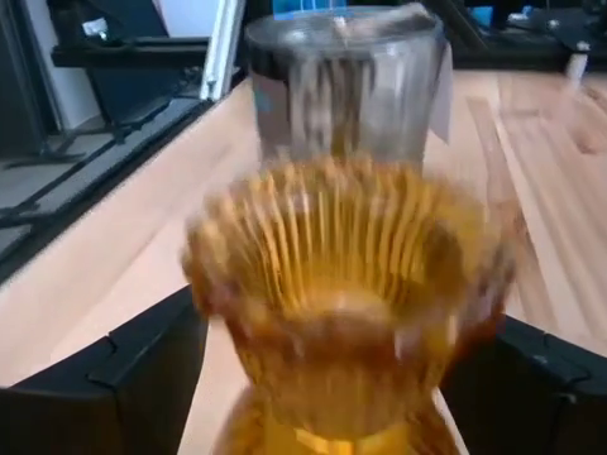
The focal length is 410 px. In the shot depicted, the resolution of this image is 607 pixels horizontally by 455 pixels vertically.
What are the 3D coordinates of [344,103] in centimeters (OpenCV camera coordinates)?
(1.4, -4.4, 14.5)

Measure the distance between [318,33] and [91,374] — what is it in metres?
0.151

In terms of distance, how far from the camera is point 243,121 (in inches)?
12.97

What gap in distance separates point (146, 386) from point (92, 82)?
2.610 meters

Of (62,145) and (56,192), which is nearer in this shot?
(56,192)

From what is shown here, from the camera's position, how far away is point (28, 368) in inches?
5.62

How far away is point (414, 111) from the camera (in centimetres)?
15.7

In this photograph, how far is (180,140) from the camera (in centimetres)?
30.2

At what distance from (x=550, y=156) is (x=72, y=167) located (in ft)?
6.972

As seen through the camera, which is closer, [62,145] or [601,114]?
[601,114]

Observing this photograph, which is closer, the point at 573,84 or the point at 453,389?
the point at 453,389

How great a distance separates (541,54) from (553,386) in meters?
0.413

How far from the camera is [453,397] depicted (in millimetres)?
90

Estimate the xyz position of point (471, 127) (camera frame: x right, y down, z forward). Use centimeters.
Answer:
(12.0, -7.3, 30.2)

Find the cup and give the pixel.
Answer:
[343, 291]

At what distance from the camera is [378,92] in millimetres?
144

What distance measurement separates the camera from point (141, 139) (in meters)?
0.304

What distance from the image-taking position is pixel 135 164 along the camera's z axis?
270 mm
